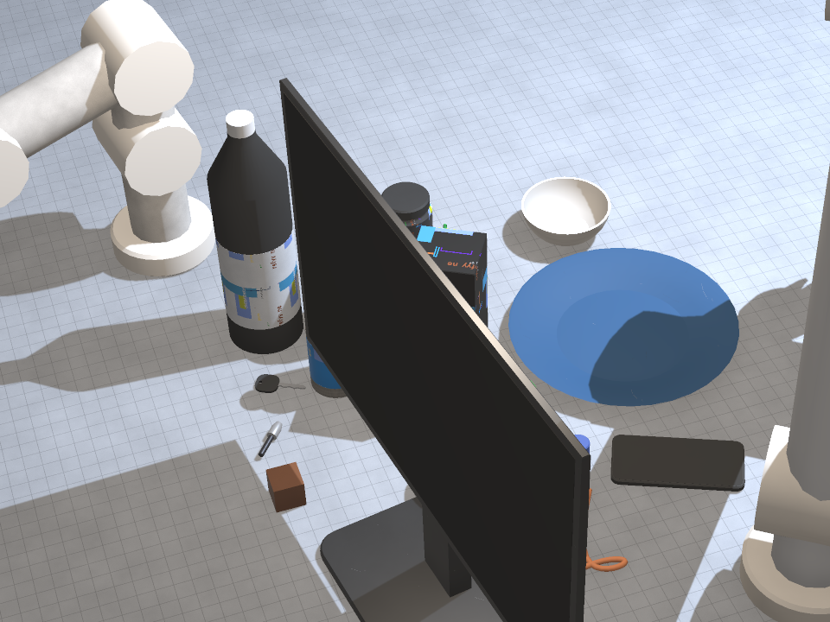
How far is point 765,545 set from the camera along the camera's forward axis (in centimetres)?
184.7

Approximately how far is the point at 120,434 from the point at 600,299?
1.917 ft

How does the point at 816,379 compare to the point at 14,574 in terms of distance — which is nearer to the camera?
the point at 816,379

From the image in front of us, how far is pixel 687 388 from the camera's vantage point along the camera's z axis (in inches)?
80.06

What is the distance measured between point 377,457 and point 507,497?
47.0 centimetres

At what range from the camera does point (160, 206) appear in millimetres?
2185

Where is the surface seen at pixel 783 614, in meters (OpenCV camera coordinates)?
(0.365, 0.301, 1.803)

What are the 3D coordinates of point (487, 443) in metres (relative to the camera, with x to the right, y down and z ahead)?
(0.061, 0.113, 1.547)

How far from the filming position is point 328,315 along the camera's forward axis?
1.853 metres

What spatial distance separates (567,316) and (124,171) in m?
0.543

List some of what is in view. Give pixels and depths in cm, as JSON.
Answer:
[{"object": "phone", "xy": [678, 463], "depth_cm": 196.7}, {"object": "plate", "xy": [623, 326], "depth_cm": 213.1}]

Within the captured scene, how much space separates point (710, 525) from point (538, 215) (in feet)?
1.705

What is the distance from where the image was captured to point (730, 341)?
82.06 inches

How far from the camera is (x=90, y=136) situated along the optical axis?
2.440 m

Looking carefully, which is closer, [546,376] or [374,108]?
[546,376]

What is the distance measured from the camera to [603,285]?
7.154ft

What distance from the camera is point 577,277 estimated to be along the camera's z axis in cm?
218.4

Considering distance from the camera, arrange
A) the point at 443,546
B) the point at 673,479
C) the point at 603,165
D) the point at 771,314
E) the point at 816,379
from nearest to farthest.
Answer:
the point at 816,379
the point at 443,546
the point at 673,479
the point at 771,314
the point at 603,165
